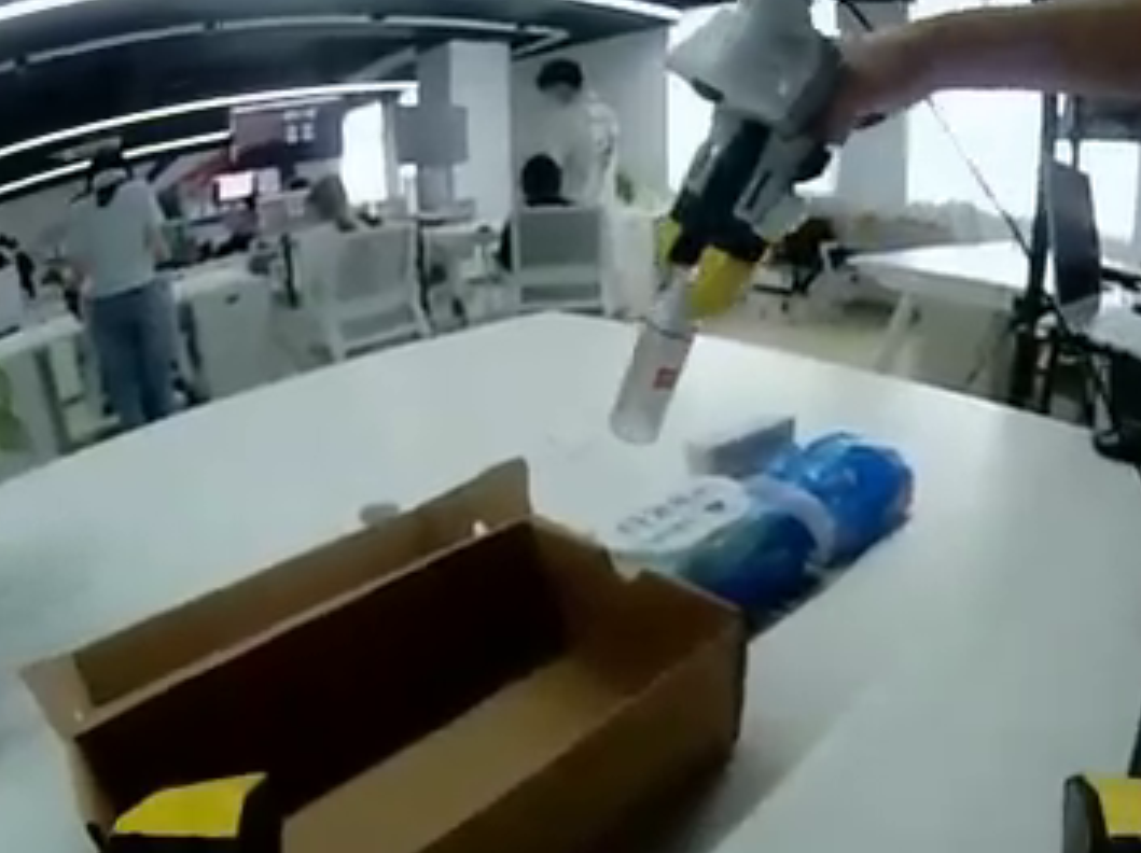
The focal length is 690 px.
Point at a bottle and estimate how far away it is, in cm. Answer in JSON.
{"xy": [667, 334], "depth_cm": 41.3}
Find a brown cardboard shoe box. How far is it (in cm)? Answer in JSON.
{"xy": [463, 699], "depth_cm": 37.4}
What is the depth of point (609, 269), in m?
3.153
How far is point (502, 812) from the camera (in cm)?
21.3
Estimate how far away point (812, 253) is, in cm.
462.1
